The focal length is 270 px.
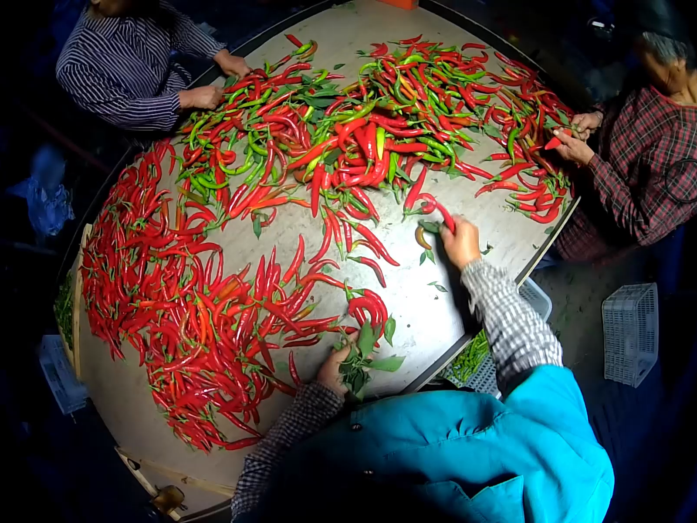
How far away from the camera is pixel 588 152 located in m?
0.394

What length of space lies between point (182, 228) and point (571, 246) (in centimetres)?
115.1

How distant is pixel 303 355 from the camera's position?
59.1 centimetres

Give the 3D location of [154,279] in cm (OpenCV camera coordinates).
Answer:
(-55.2, 4.9, 61.7)

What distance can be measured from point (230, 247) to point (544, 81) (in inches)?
45.28

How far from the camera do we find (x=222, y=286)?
2.017 ft

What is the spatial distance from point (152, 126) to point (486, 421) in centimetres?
96.6

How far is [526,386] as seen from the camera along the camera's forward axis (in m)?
0.223

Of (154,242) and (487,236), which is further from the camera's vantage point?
(154,242)

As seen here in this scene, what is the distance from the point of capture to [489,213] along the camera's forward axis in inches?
22.59

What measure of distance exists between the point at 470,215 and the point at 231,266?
593 mm

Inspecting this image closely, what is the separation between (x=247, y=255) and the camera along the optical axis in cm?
62.1

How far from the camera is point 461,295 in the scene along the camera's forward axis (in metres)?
0.554

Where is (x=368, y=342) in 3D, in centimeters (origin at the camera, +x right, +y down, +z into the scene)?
(3.3, 13.4, 43.3)

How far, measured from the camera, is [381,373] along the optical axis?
1.714ft

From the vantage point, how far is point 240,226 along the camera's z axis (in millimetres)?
631

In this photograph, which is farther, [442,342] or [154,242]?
[154,242]

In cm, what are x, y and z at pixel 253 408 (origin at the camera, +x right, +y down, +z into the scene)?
(-23.3, 35.4, 55.1)

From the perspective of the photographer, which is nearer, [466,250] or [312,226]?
[466,250]

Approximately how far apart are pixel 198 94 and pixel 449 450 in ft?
3.115

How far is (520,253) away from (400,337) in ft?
1.145
